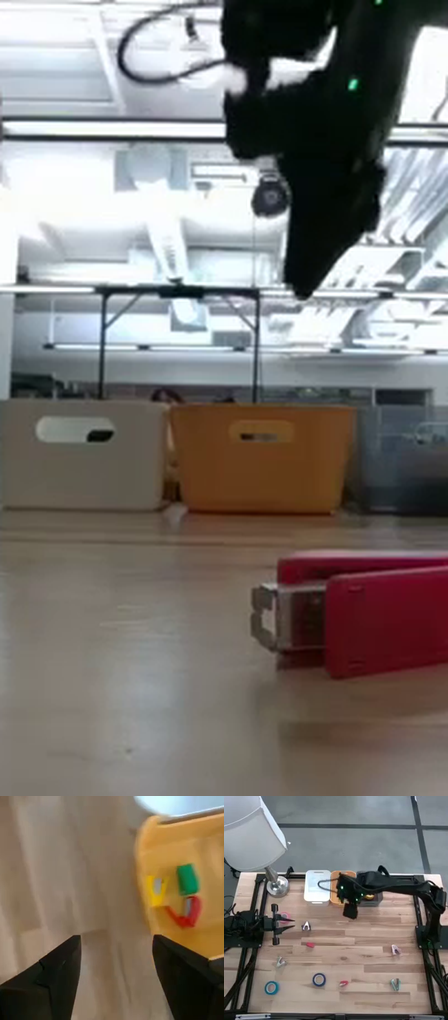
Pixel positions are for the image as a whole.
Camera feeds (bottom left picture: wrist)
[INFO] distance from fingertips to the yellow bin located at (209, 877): 8.4 in.
